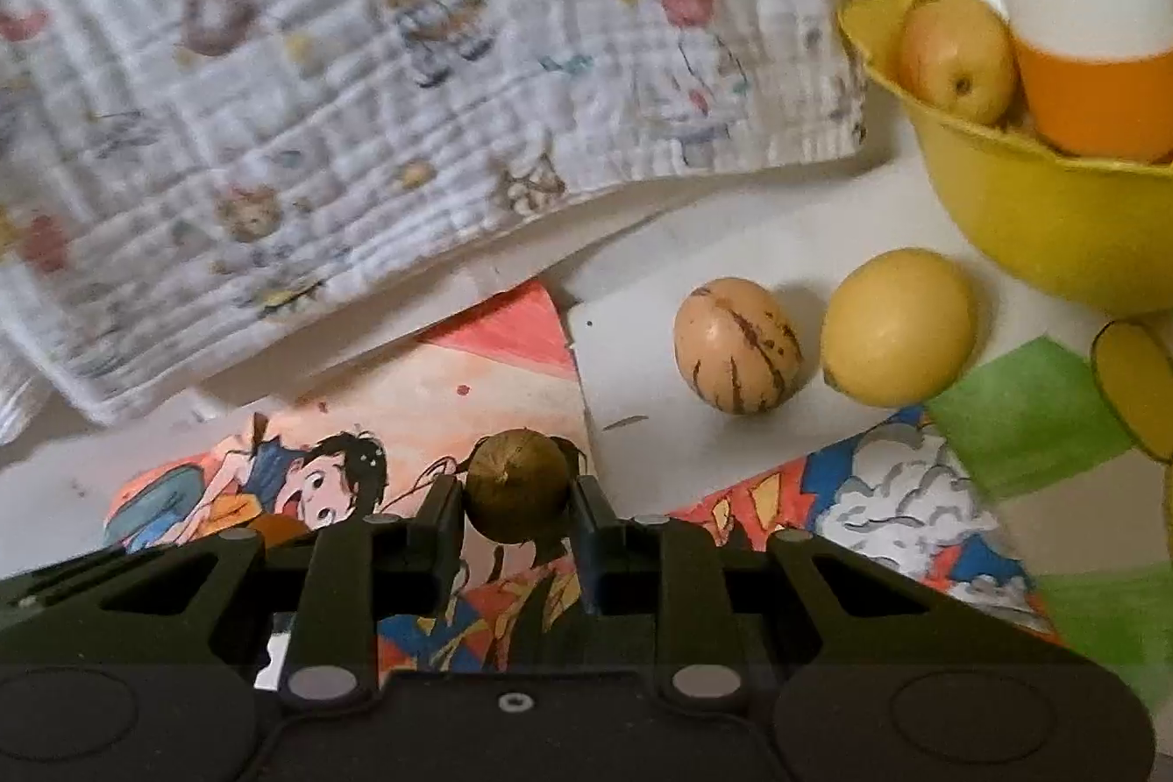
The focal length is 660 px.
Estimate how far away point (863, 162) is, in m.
0.302
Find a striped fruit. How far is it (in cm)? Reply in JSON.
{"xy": [735, 357], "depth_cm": 22.8}
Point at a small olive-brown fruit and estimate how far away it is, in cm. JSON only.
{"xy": [517, 487], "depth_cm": 13.5}
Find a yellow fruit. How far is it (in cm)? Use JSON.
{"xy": [899, 326], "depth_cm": 19.2}
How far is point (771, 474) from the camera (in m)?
0.223
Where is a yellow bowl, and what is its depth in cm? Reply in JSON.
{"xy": [1061, 231], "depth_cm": 15.9}
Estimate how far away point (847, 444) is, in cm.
21.7
